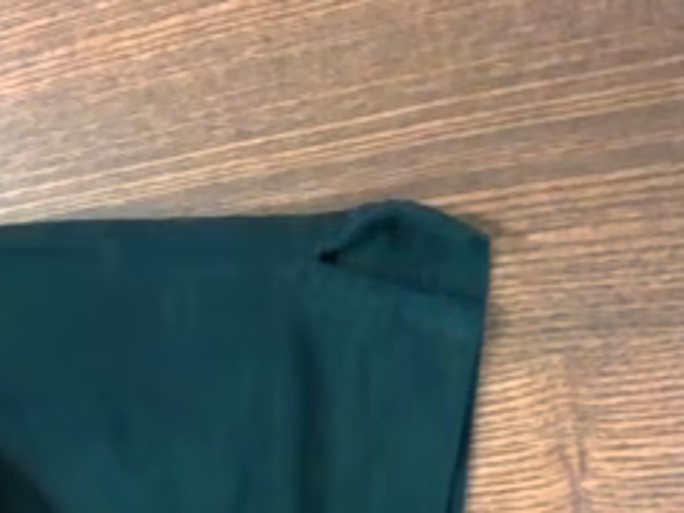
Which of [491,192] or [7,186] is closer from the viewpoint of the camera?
[491,192]

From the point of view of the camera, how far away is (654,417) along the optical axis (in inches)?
8.85

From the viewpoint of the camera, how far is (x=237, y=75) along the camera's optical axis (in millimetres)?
267

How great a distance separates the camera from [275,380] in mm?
241

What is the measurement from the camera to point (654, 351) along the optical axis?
0.23m

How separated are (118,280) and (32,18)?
3.67 inches

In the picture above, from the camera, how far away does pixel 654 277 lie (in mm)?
234

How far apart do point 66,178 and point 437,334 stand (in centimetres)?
11.8

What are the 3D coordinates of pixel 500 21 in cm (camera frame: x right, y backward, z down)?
(4.0, -25.9, -6.1)

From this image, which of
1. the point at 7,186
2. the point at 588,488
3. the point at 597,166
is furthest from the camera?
the point at 7,186

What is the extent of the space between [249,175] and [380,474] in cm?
8.9

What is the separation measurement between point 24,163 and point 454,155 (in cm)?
12.6

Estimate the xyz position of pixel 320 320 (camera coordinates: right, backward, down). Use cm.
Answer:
(-0.6, -24.2, 1.7)

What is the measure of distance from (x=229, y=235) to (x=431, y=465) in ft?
0.27

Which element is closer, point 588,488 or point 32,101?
point 588,488

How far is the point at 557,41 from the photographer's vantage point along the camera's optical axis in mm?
254

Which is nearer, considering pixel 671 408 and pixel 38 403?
pixel 671 408

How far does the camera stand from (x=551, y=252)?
0.24 meters

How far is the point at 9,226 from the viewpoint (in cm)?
26.2

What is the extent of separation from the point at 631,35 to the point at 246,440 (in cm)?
14.2

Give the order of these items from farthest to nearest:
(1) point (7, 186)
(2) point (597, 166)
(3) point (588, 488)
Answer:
(1) point (7, 186)
(2) point (597, 166)
(3) point (588, 488)

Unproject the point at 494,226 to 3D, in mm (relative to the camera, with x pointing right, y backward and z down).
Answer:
(37, -244, -7)

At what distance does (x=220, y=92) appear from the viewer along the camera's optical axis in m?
0.27
